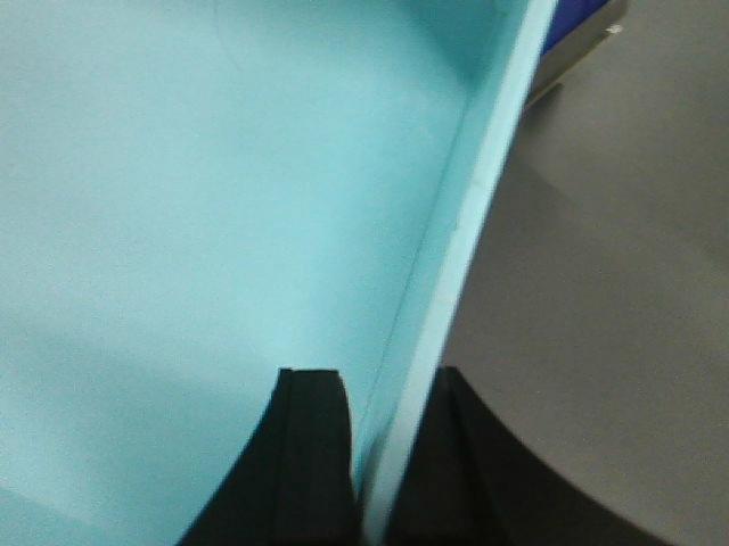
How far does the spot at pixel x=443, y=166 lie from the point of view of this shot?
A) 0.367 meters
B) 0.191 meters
B
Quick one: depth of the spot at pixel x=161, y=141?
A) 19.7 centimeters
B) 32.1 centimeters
A
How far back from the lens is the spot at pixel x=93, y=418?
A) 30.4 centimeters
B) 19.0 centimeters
B
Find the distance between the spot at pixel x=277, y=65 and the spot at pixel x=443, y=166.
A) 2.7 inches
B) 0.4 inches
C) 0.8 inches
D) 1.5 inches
A
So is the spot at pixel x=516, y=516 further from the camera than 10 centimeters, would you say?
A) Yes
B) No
B
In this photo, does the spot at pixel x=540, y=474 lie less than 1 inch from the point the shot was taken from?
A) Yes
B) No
B
